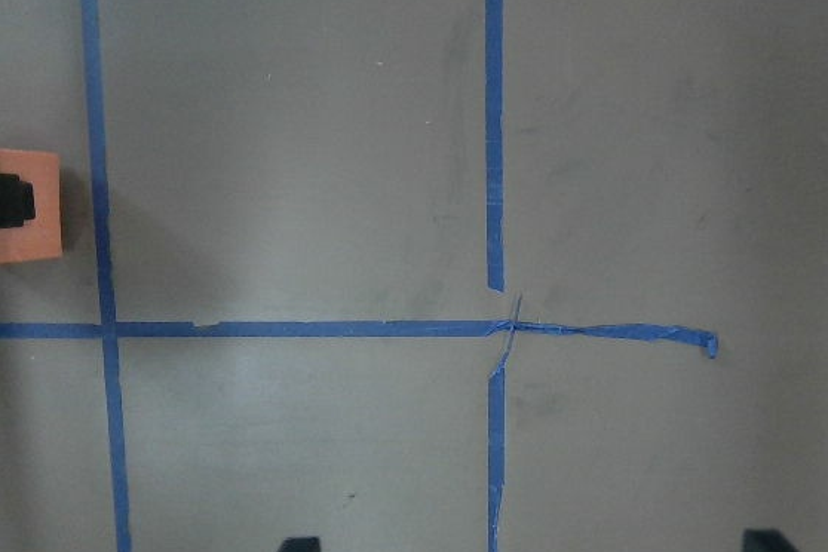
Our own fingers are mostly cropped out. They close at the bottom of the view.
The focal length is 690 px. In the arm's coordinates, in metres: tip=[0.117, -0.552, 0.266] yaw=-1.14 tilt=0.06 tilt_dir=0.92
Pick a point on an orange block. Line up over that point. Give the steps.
Orange block: pixel (36, 241)
Where the gripper would land: (511, 371)
Error right in the image ≈ -0.274 m
Error up in the image ≈ 0.087 m
Image right, in the arm's axes = (cos(yaw), sin(yaw)) = (cos(-1.14), sin(-1.14)) = (0.418, -0.909)
Image up, in the arm's axes = (-sin(yaw), cos(yaw)) = (0.909, 0.418)
Move = error right × image right + error up × image up = -0.274 × (0.418, -0.909) + 0.087 × (0.909, 0.418) = (-0.035, 0.285) m
Target = tip + move = (0.117, -0.552) + (-0.035, 0.285) = (0.082, -0.267) m
Distance to move = √((-0.035)² + 0.285²) = 0.287 m
Lined up already (within 0.02 m)? 0.287 ≥ 0.02, so no
